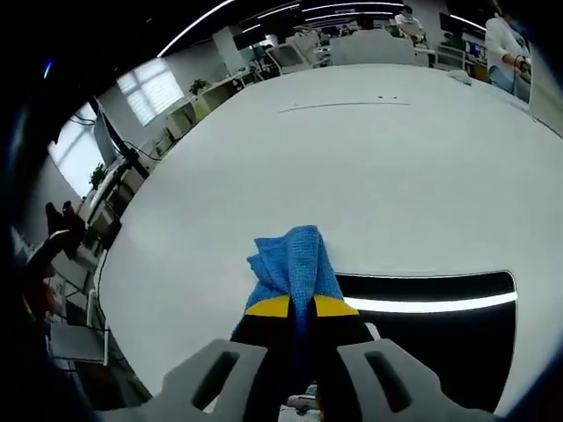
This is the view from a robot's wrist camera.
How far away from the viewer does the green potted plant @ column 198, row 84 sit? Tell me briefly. Looks like 308.8 centimetres.
